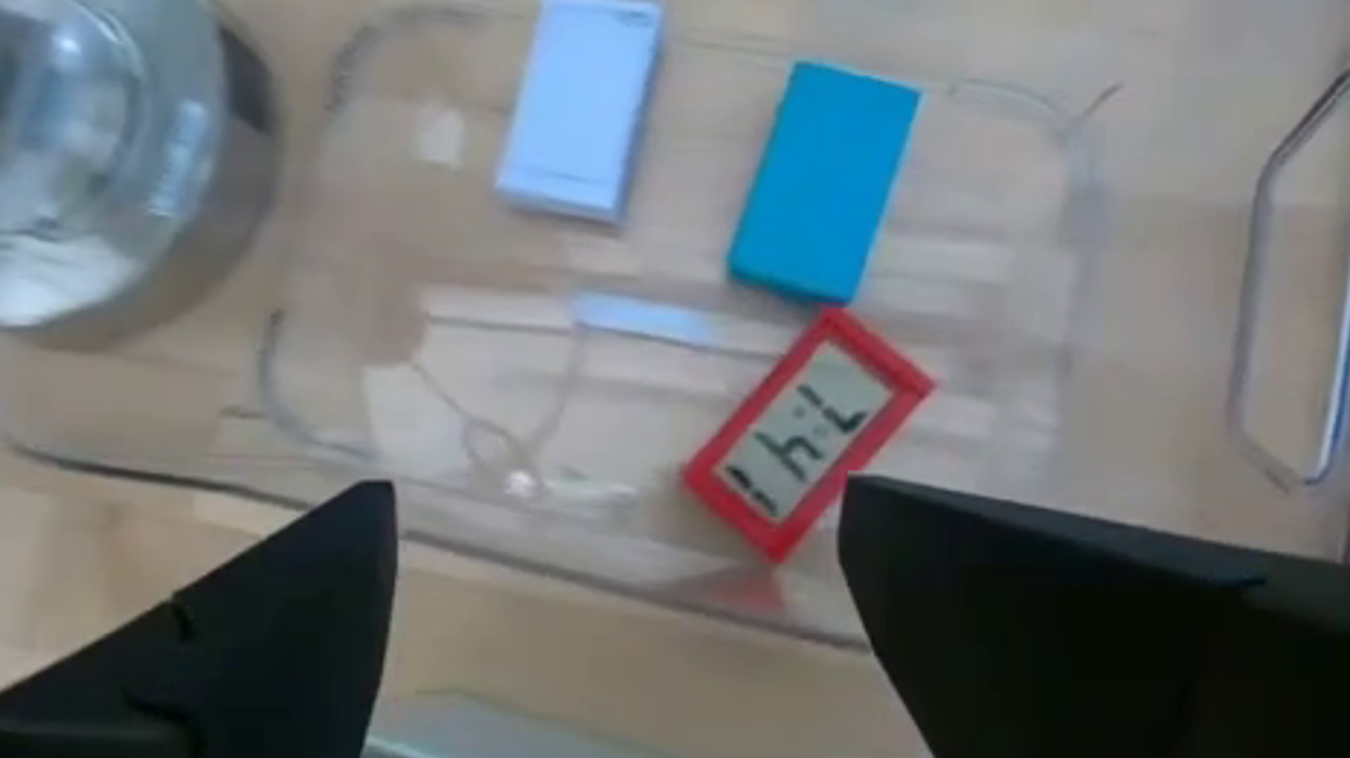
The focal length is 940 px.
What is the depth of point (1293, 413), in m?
0.24
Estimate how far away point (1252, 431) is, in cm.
24.4
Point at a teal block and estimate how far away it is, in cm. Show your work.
Pixel: (828, 181)
Edges: (784, 295), (861, 75)
Apparent span = sqrt((861 - 784)**2 + (295 - 75)**2) = 233 px
Real span ~ 6.4 cm
Distance from the camera = focal length * real span / apparent span = 940 * 6.4 / 233 = 25.8 cm
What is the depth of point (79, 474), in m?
0.29
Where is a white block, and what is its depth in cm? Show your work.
Pixel: (582, 106)
Edges: (520, 88), (644, 119)
Apparent span = sqrt((644 - 520)**2 + (119 - 88)**2) = 128 px
Real span ~ 3.7 cm
Distance from the camera = focal length * real span / apparent span = 940 * 3.7 / 128 = 27.2 cm
